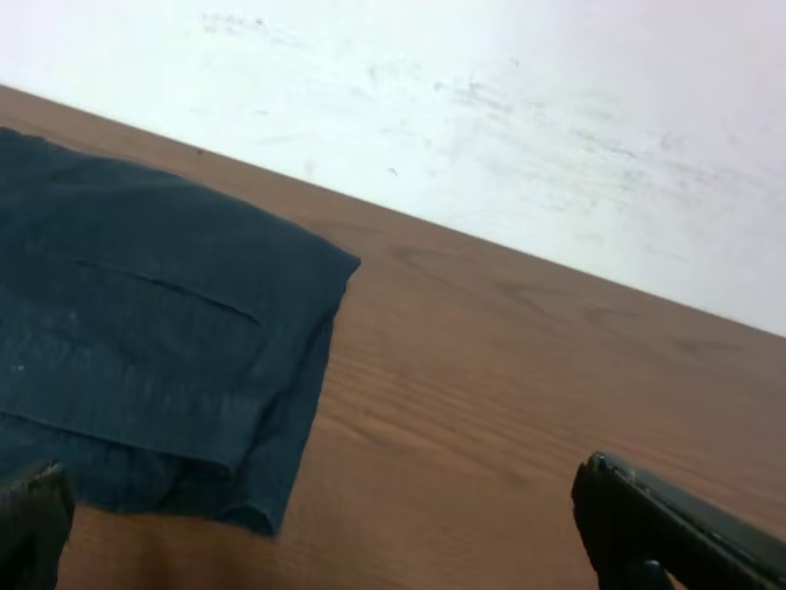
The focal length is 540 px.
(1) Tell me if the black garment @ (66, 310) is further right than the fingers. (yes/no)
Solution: no
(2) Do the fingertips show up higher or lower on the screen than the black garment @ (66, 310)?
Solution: lower
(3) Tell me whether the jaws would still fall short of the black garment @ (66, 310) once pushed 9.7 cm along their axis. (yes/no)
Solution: yes
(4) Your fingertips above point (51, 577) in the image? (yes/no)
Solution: yes
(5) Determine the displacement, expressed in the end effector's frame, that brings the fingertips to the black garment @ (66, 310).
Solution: 13.1 cm left; 5.4 cm down; 16.9 cm forward
